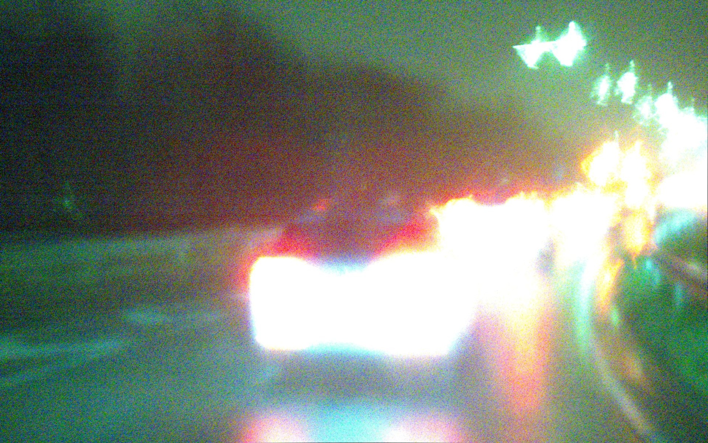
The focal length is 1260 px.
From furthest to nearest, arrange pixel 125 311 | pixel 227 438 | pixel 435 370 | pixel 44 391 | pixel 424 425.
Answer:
pixel 125 311
pixel 44 391
pixel 435 370
pixel 424 425
pixel 227 438

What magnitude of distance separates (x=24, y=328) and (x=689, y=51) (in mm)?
48644

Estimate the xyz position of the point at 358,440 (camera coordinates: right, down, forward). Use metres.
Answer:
(0.04, 1.46, 8.30)

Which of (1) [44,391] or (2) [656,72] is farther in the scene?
(2) [656,72]

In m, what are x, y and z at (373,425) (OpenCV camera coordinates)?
(0.16, 1.48, 9.03)

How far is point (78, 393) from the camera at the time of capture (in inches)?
398

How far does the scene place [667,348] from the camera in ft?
41.1

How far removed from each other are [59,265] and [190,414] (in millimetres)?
15644

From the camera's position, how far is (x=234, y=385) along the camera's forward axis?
33.7ft

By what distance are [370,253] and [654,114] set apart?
5179 centimetres

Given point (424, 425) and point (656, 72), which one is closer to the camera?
point (424, 425)

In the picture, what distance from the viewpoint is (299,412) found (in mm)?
9459

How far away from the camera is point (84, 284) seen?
2458 centimetres

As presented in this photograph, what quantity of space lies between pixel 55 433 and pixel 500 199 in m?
18.2

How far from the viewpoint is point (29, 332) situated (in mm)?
14796

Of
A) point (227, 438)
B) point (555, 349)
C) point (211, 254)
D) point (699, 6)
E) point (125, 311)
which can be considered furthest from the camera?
point (699, 6)

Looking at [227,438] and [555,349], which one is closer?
[227,438]

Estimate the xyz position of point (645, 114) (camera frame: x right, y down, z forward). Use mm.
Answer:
(13847, -4798, 59443)

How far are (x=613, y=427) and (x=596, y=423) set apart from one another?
5.2 inches

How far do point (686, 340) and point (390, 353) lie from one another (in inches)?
182

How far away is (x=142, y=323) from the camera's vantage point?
1609 centimetres

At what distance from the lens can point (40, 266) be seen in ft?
79.2

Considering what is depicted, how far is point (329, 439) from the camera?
873 centimetres
